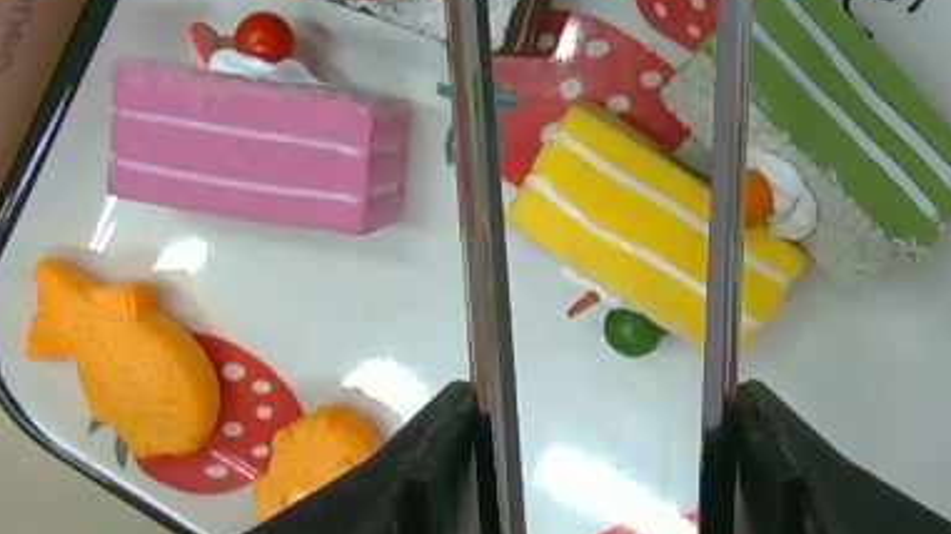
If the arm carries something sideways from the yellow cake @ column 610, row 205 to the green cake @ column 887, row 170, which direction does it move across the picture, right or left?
right

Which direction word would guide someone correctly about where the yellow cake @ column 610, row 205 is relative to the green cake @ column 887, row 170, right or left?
left

